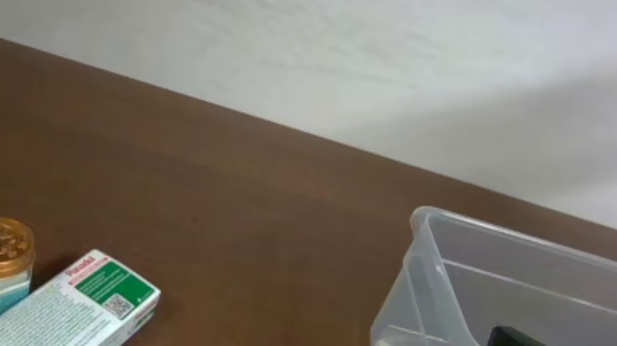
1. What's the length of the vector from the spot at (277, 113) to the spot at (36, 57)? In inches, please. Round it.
about 11 in
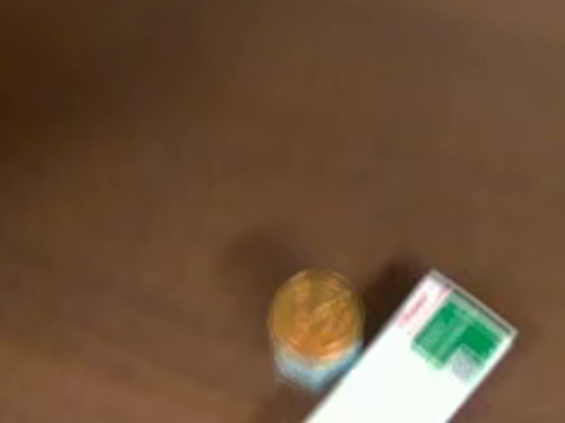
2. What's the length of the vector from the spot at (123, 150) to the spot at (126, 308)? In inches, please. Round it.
about 4 in
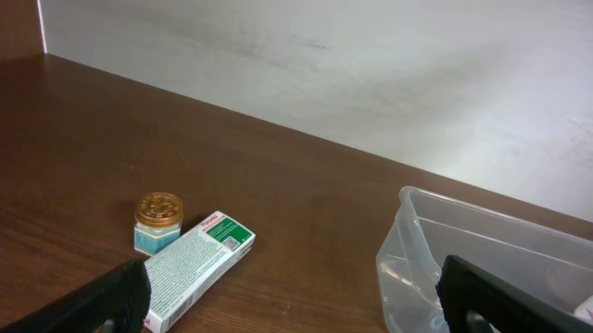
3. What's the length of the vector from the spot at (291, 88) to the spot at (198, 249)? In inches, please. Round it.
about 16 in
